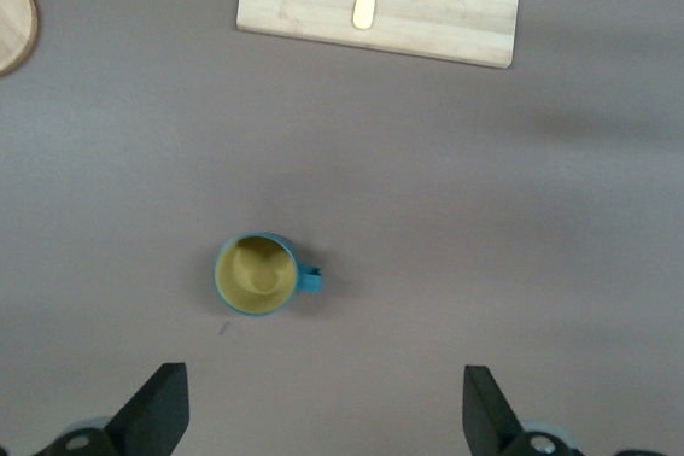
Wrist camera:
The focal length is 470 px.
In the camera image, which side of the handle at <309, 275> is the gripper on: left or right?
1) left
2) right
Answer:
2
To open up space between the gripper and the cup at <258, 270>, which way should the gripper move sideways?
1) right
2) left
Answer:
1
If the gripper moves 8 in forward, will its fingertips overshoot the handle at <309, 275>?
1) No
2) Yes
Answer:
1
